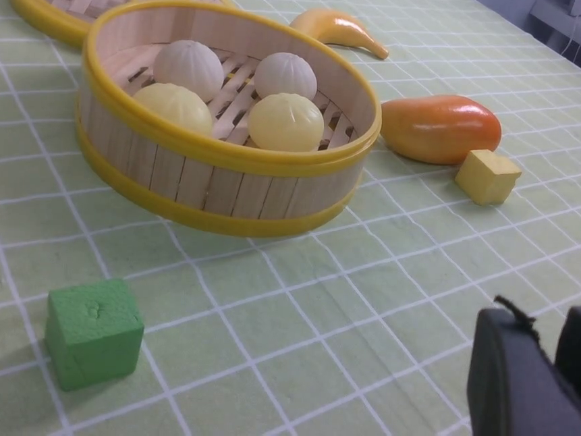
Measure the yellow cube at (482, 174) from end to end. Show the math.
Real span ~ 4.7 cm
Edge pixels: (463, 163), (510, 191)
Span in the image = sqrt((510 - 463)**2 + (191 - 163)**2) = 55 px
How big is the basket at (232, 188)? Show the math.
Real span ~ 19.7 cm
Edge pixels: (83, 70), (361, 171)
Span in the image = sqrt((361 - 83)**2 + (171 - 70)**2) = 296 px
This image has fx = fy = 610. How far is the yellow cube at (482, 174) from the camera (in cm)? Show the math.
Depth = focal length * real span / span in the image = 610 * 4.7 / 55 = 52.1 cm
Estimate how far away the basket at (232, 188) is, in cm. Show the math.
Depth = focal length * real span / span in the image = 610 * 19.7 / 296 = 40.6 cm
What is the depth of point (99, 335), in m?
0.272
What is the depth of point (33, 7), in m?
0.524
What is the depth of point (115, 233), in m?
0.371
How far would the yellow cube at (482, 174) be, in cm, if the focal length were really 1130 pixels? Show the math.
Depth = focal length * real span / span in the image = 1130 * 4.7 / 55 = 96.6 cm
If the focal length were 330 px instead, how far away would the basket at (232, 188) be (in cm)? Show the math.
Depth = focal length * real span / span in the image = 330 * 19.7 / 296 = 22.0 cm
